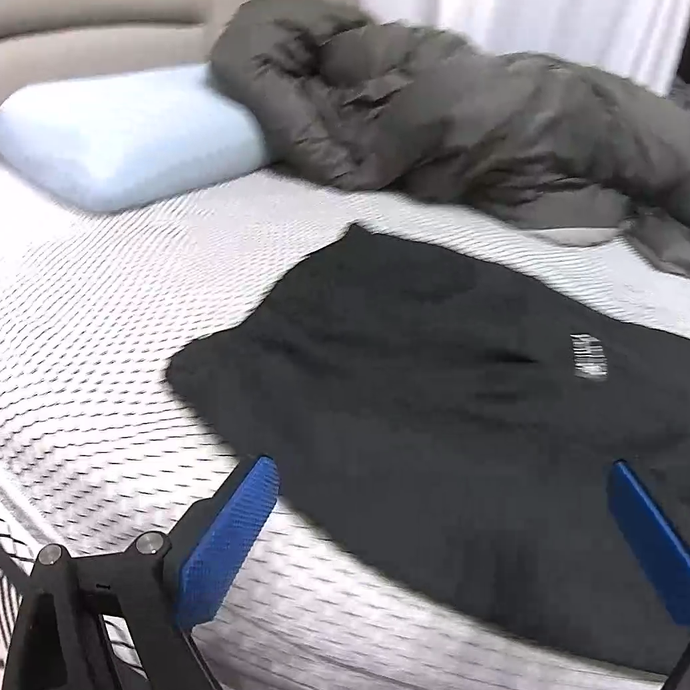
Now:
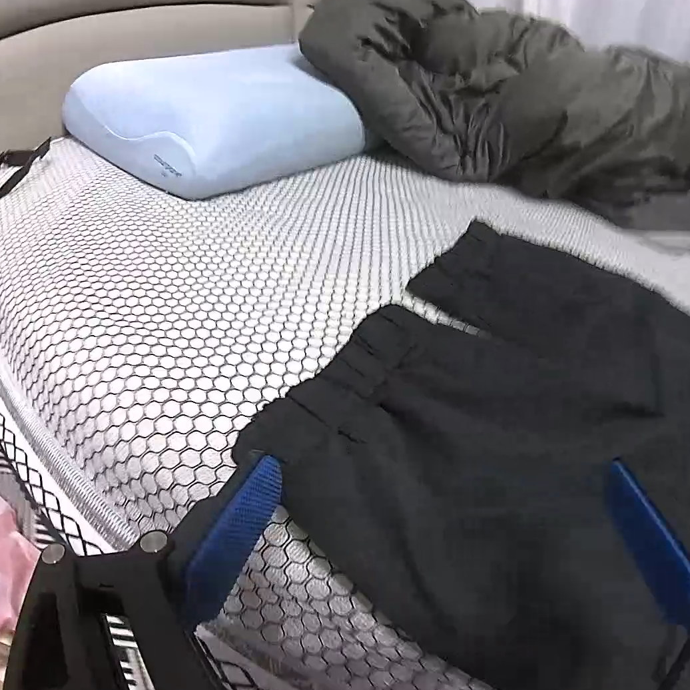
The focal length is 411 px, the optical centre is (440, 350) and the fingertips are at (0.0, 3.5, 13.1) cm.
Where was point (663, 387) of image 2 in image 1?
[537, 367]
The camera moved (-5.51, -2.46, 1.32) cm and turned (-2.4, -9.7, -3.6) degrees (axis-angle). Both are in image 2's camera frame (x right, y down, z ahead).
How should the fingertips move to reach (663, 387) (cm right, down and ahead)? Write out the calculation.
Same point in image 1: (537, 367)
Lens distortion: too large to triangulate
Depth ≈ 30.5 cm
Right of the camera ≈ 18.5 cm
Down from the camera ≈ 3.1 cm
Offset = (right, down, depth) − fingertips = (18.5, 3.1, 30.5) − (0.0, 3.5, 13.1) = (18.5, -0.4, 17.4) cm
Between the fingers? no
